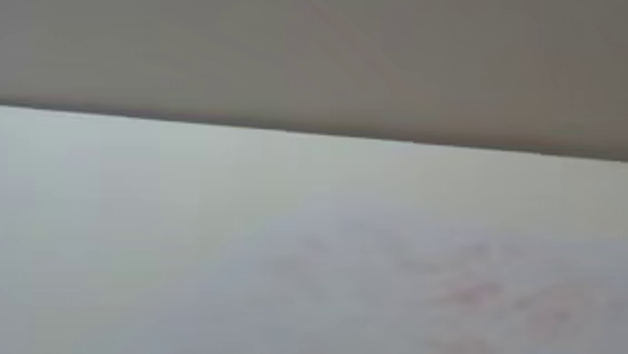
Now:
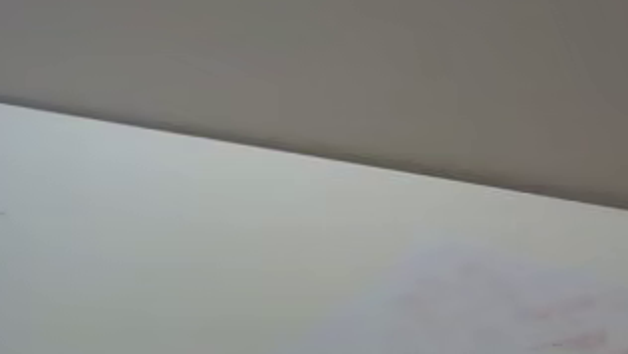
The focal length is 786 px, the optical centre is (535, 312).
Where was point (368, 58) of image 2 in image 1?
[234, 9]
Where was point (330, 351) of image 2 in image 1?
[202, 324]
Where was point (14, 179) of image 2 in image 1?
out of view
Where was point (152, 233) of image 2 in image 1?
[6, 216]
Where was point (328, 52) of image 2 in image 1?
[190, 6]
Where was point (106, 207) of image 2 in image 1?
out of view
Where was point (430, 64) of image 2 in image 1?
[300, 11]
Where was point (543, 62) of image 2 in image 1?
out of view
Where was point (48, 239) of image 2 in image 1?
out of view
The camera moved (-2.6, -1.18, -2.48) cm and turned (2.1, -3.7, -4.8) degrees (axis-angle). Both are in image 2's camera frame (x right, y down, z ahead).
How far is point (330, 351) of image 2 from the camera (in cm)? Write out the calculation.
Match in image 1: (202, 324)
Lens distortion: small
Corrected for the turn = (202, 324) rotated by (-2.1, 3.7, 4.8) degrees = (259, 327)
Parallax in x = 259 - 330 = -71 px
Pixels from centre = 259 - 535 = -276 px
Depth = (focal length * move right - pixels from centre * move ahead) / parallax = (786 * (-2.6) - (-276) * (-2.48)) / (-71) = (-2043.6 - 684.48) / (-71) = -2728.08 / (-71) = 38.4 cm
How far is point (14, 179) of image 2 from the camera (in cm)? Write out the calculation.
Match in image 1: out of view, so can't triangulate
Estimated depth ≈ 52.6 cm
